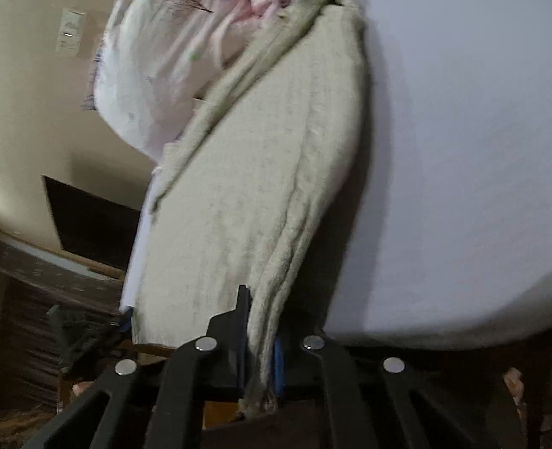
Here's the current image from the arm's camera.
The Euclidean distance from the surface at x=122, y=233 to the surface at x=257, y=24 measures 1090 mm.
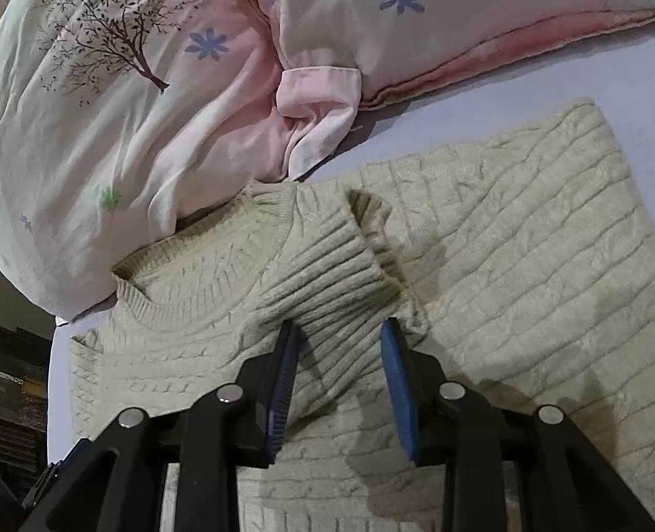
The Euclidean distance from the surface at x=597, y=220 to the surface at x=329, y=495 measures 158 mm.
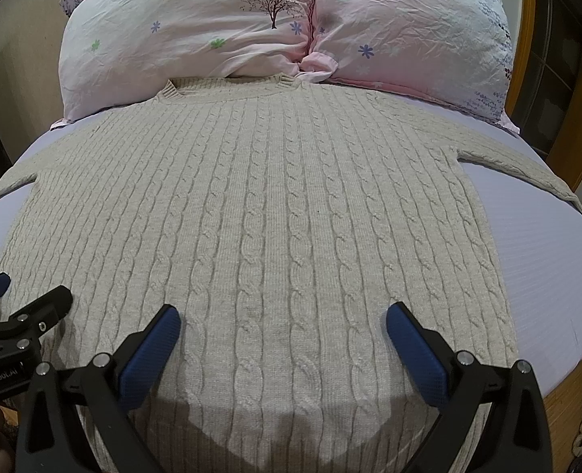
The Euclidean distance from the surface at x=456, y=355 to the surface at x=385, y=56 measures 433 mm.
